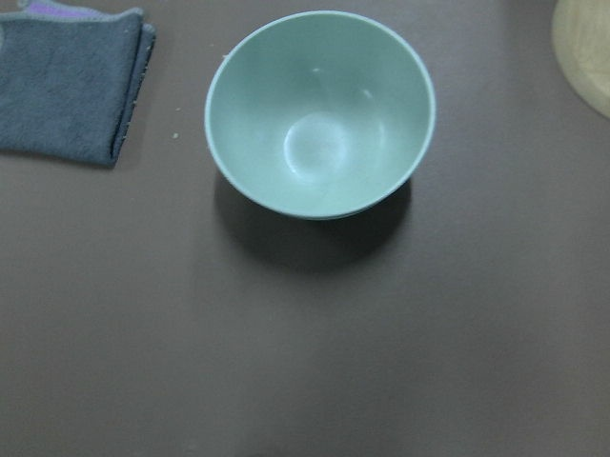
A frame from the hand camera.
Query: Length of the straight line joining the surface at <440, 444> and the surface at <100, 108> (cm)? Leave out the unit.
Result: 31.9
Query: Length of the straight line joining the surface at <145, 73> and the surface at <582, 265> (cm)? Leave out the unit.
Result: 33.3
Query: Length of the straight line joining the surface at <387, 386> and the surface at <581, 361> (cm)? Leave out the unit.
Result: 11.6
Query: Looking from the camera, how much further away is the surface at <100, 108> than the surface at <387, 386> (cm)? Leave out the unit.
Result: 5.3
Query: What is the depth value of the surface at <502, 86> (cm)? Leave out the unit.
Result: 30.8
